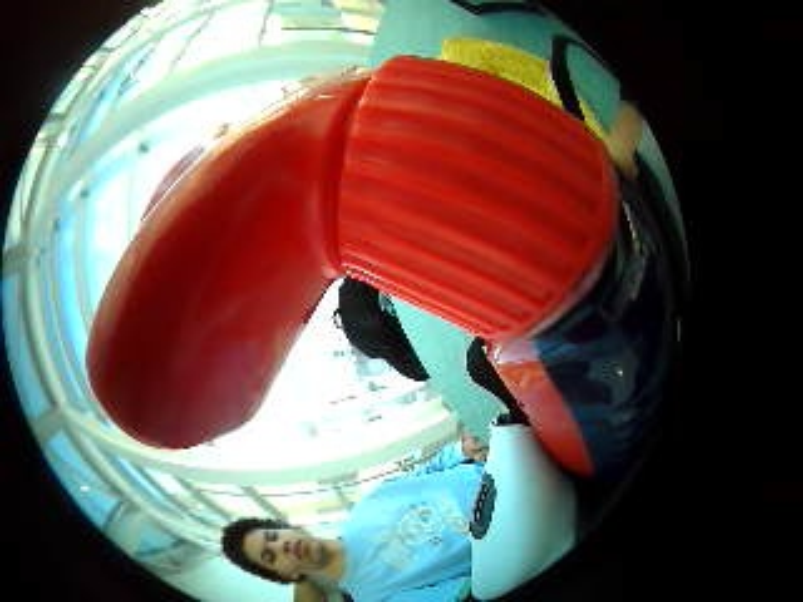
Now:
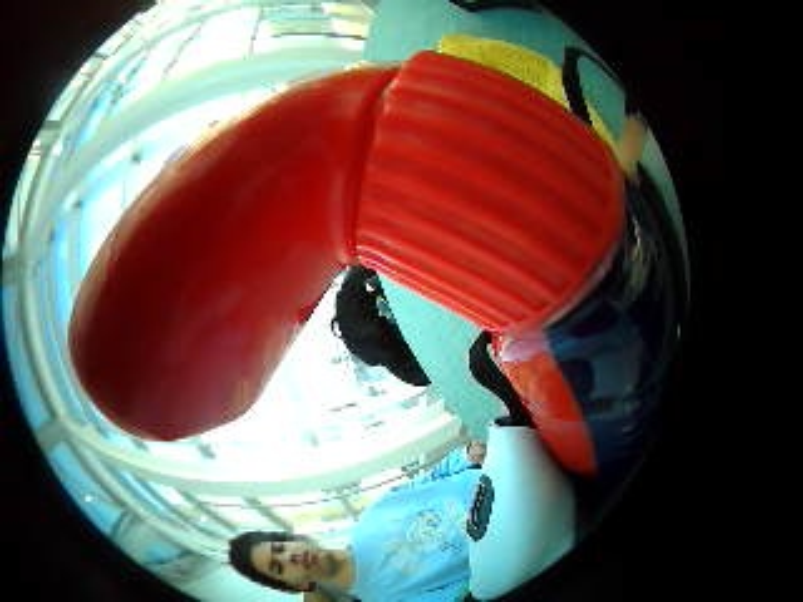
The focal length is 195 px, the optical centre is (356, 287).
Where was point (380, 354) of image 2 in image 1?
[380, 348]
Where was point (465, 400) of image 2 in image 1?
[463, 397]
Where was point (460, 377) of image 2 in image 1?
[459, 374]
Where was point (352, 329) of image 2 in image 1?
[353, 323]
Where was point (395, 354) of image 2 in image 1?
[395, 349]
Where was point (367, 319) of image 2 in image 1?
[369, 313]
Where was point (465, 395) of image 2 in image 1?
[463, 392]
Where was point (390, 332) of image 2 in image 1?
[391, 325]
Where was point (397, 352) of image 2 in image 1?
[398, 346]
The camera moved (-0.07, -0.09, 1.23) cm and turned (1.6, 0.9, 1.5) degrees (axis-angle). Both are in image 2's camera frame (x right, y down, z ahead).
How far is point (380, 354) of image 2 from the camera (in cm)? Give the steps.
In image 1: (380, 348)
Lens distortion: small
Without the rotation = (380, 348) rotated by (-1.6, -0.9, -1.5) degrees = (379, 353)
Parallax in x = 379 − 380 = -1 px, too small to triangulate
Depth ≈ 80.9 cm
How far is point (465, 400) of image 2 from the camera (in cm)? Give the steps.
In image 1: (463, 397)
Lens distortion: too large to triangulate
Depth ≈ 30.8 cm
